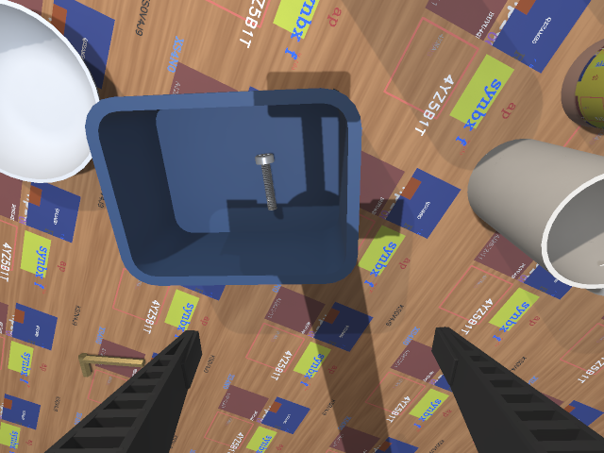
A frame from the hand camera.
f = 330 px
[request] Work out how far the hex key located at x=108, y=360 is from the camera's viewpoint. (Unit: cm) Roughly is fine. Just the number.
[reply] 37
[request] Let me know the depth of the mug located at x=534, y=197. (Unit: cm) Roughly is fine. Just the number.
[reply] 20
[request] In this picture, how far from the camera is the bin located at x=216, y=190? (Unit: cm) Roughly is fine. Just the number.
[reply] 29
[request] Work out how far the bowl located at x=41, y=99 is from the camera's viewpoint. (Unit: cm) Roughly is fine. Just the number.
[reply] 26
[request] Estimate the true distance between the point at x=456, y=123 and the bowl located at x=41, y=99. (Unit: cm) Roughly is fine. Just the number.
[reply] 33
